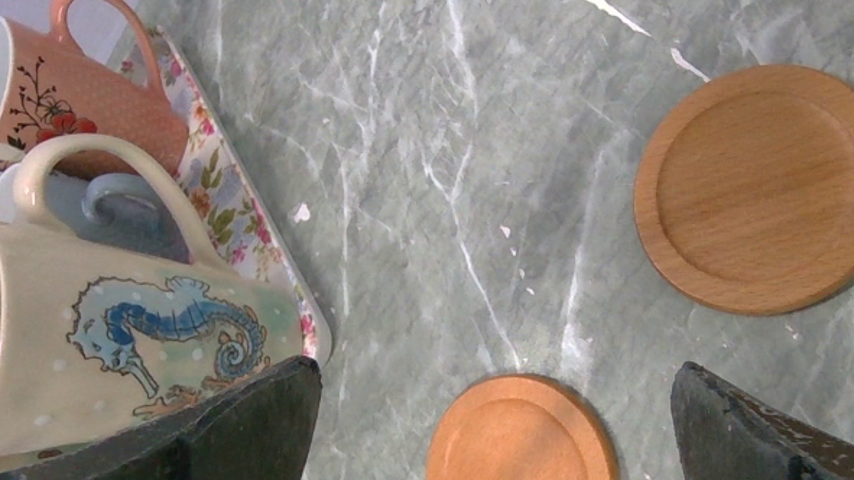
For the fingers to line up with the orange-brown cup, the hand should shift 0.25m to the left.
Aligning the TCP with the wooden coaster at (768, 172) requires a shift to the right.
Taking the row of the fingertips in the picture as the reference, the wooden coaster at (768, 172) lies above it.
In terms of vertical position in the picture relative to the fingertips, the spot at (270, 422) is further down.
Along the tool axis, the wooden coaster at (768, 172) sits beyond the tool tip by 0.09m.
